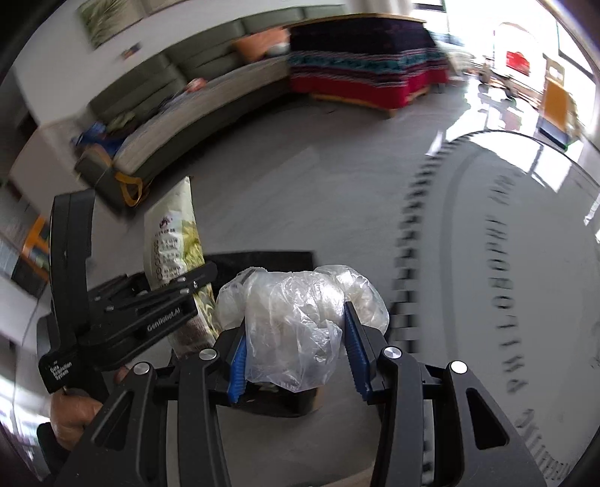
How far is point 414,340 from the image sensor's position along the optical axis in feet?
0.569

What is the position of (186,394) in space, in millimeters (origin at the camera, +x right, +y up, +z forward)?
(-34, -42, 52)

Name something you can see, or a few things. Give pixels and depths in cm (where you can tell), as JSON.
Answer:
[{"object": "crumpled plastic bag", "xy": [296, 318], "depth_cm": 10.1}, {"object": "black bin", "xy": [262, 262]}]

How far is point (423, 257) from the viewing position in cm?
21.4

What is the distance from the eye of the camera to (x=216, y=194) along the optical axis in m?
1.073

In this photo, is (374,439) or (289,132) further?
(289,132)

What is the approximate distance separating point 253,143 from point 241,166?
0.234 metres

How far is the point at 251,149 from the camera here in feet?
4.056

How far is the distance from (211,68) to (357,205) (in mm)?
1677

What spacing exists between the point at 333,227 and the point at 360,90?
36.93 inches

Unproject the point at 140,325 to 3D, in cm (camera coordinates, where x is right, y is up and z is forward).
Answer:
(-8.5, -3.8, 9.5)

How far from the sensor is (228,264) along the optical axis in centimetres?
53.4

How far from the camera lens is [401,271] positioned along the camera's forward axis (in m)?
0.212

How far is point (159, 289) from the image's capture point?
0.127m

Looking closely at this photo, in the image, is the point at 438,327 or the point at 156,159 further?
the point at 156,159

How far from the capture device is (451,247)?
21.0cm

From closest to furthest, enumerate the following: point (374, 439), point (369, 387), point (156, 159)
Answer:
point (369, 387) < point (374, 439) < point (156, 159)

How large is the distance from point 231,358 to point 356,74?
4.736 ft
